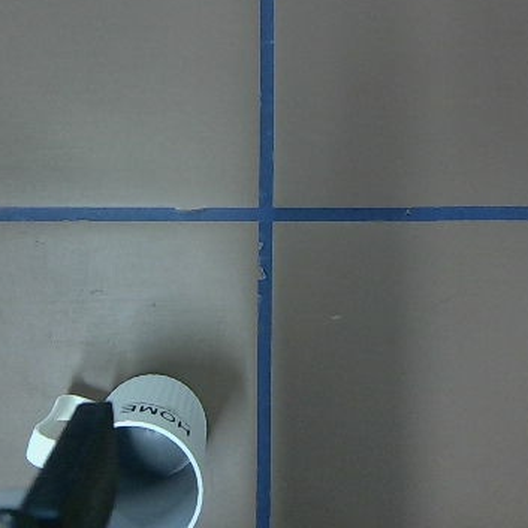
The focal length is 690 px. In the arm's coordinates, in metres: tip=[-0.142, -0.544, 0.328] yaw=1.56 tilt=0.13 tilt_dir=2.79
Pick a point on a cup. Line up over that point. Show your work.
Cup: at (159, 415)
Where the gripper would land: (269, 257)
Gap right in the picture ≈ -0.071 m
Gap up in the picture ≈ -0.086 m
Picture right, in the arm's axes = (cos(yaw), sin(yaw)) = (cos(1.56), sin(1.56)) = (0.011, 1.000)
Picture up, in the arm's axes = (-sin(yaw), cos(yaw)) = (-1.000, 0.011)
Move = gap right × picture right + gap up × picture up = -0.071 × (0.011, 1.000) + (-0.086) × (-1.000, 0.011) = (0.085, -0.072) m
New position = tip + move = (-0.142, -0.544) + (0.085, -0.072) = (-0.057, -0.616) m
Distance to move = √(0.085² + (-0.072)²) = 0.111 m
Lined up to begin with (within 0.02 m)? 0.111 ≥ 0.02, so no
